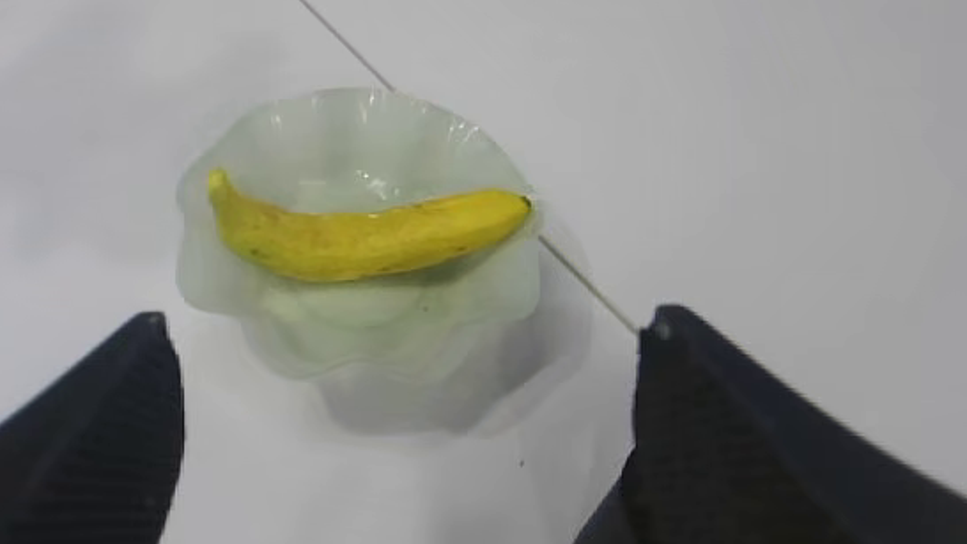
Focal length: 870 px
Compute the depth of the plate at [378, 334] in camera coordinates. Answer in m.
Approximately 0.490 metres

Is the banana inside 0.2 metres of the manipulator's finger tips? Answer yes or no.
No

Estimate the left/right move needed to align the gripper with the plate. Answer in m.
Left: 0.011 metres

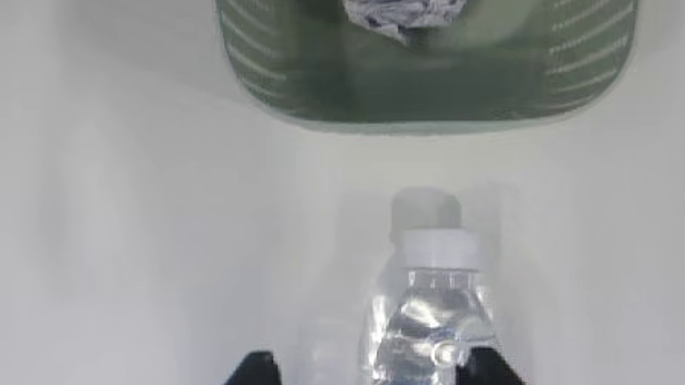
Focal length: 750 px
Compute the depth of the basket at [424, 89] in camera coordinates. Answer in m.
Approximately 0.339 metres

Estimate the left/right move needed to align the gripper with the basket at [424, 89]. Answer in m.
Right: 0.031 metres

